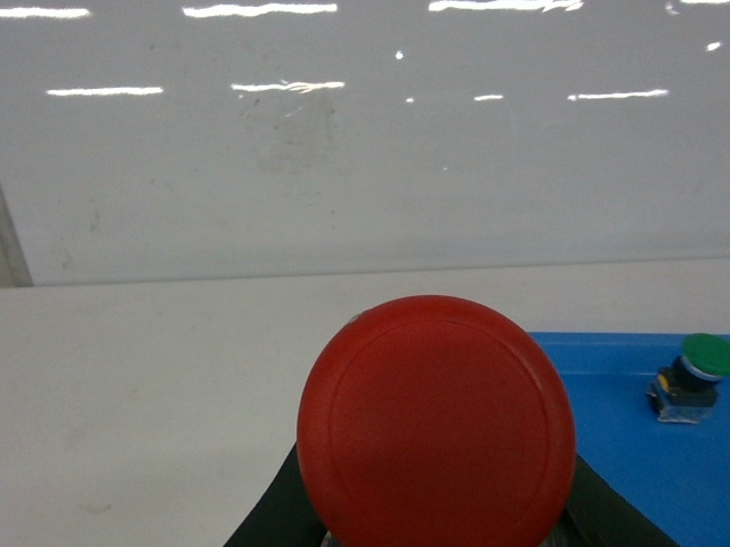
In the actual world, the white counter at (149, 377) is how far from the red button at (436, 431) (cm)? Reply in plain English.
I'd say 42.4 centimeters.

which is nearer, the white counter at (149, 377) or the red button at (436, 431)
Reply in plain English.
The red button is nearer the lens.

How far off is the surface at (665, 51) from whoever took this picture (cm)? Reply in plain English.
Its depth is about 46.2 centimeters.

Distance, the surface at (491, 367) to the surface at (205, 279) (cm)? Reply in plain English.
Best guess: 52.5 centimeters.

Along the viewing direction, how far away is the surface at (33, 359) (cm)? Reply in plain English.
It's roughly 44.1 centimeters from the lens.

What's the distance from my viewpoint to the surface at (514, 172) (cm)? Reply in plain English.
Approximately 50.5 centimeters.

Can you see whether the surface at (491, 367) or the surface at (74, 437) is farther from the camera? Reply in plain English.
The surface at (74, 437) sits farther back.

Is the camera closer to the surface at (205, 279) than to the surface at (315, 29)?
no

